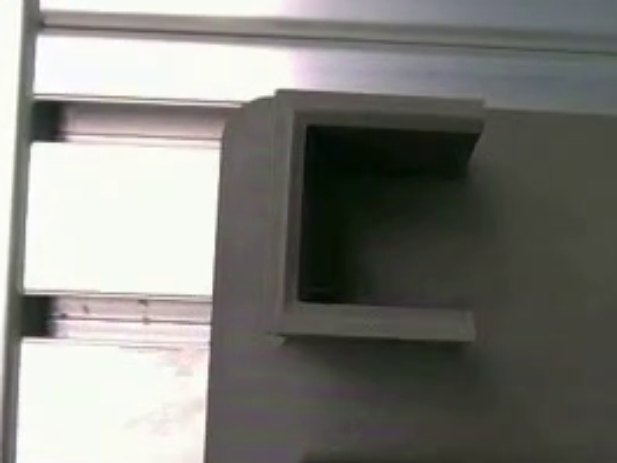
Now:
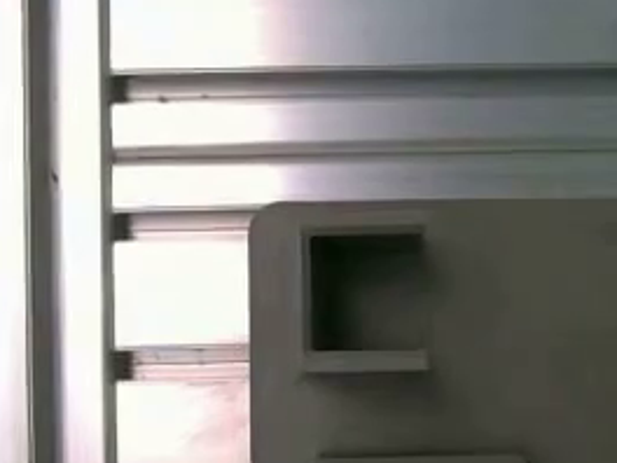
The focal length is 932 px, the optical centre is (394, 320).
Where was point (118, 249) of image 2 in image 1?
[37, 151]
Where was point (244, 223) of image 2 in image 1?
[217, 127]
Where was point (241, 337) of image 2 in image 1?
[204, 288]
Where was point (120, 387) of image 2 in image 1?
[27, 345]
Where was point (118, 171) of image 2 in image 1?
[44, 43]
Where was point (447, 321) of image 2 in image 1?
[497, 282]
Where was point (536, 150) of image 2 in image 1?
out of view
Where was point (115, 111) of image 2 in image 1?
out of view
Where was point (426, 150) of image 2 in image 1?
[481, 42]
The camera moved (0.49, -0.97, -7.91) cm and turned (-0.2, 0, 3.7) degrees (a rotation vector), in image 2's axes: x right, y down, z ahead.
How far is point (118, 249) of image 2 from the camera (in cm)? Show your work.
Match in image 1: (37, 151)
Lens distortion: small
Without the rotation = (37, 151) rotated by (0.2, 0, -3.7) degrees = (27, 171)
Disparity in x = 27 − 118 = -91 px
Pixels from centre = 27 − 394 = -367 px
Depth = (focal length × move right − pixels from centre × move ahead) / disparity = (932 × 0.49 − (-367) × (-7.91)) / (-91) = (456.68 − 2902.97) / (-91) = -2446.29 / (-91) = 26.9 cm
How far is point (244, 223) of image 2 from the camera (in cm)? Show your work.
Match in image 1: (217, 127)
Lens distortion: small
Without the rotation = (217, 127) rotated by (0.2, 0, -3.7) degrees = (205, 135)
Disparity in y = 135 − 223 = -88 px
Pixels from centre = 135 − 320 = -185 px
Depth = (focal length × move down − pixels from centre × move ahead) / disparity = (932 × (-0.97) − (-185) × (-7.91)) / (-88) = (-904.04 − 1463.35) / (-88) = -2367.39 / (-88) = 26.9 cm
